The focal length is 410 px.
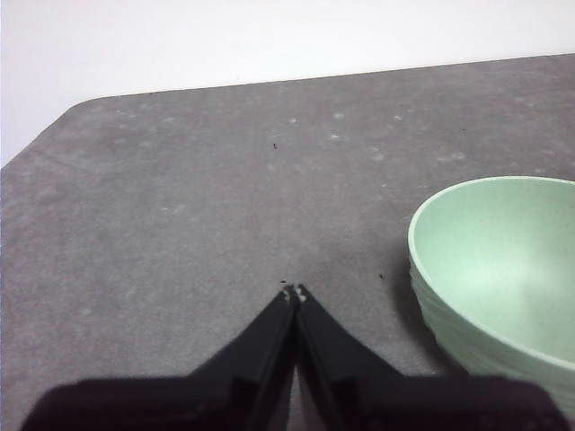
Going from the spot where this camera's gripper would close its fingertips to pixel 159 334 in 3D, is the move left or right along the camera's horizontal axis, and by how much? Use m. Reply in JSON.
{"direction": "left", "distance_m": 0.091}

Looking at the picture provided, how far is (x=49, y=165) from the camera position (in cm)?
52.0

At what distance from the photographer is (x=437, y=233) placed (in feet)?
0.830

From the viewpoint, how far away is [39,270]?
0.344 metres

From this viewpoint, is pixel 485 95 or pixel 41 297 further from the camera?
pixel 485 95

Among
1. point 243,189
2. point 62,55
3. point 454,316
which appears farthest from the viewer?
point 62,55

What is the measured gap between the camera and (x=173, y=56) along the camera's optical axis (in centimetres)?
71.9

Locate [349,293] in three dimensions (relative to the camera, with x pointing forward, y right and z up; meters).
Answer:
(0.296, 0.040, -0.056)

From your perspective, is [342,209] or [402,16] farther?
[402,16]

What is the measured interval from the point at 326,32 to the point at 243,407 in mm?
742

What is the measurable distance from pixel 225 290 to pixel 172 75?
0.556 meters

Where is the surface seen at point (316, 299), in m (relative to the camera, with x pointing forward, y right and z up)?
(0.293, 0.016, -0.060)

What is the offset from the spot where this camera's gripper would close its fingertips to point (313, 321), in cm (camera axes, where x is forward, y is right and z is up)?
(-2.9, 0.5, 0.0)

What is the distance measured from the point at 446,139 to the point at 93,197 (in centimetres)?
41.0

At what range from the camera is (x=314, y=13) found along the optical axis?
2.287 feet

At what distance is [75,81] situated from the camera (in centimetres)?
72.7

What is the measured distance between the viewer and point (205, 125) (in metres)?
0.599

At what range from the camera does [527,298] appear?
26.9 cm

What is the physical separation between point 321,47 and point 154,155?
380 mm

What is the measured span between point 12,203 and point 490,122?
1.883 feet

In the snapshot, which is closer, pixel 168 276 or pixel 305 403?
pixel 305 403

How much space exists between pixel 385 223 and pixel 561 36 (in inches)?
25.49

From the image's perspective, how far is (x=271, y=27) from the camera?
0.704 metres

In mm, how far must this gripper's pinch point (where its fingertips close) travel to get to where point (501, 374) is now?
108

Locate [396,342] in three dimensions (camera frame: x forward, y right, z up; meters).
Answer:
(0.257, 0.064, -0.079)

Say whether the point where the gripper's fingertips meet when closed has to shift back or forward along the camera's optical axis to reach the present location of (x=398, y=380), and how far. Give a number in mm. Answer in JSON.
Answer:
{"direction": "back", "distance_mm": 76}

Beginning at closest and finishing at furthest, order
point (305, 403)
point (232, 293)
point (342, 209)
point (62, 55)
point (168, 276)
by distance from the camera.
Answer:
point (305, 403)
point (232, 293)
point (168, 276)
point (342, 209)
point (62, 55)
